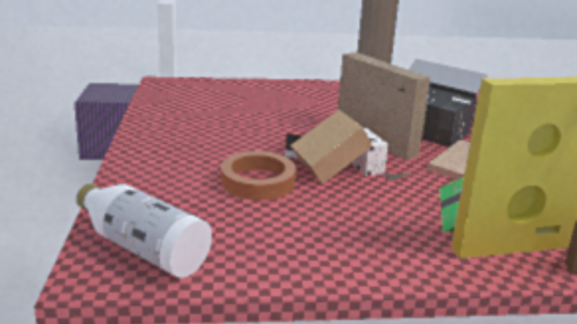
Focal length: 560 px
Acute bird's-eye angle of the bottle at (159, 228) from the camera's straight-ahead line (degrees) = 57°
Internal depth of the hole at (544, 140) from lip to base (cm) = 1.0cm
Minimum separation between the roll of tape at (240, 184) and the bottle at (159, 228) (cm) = 12.3cm
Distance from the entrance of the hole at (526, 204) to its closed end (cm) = 1.8cm
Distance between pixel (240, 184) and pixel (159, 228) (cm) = 18.1cm
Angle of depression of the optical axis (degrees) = 26°
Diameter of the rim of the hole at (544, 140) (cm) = 4.0cm
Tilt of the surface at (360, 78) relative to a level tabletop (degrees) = 90°
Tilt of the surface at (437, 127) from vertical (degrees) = 0°
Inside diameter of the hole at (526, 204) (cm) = 4.9cm
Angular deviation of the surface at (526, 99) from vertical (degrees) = 0°
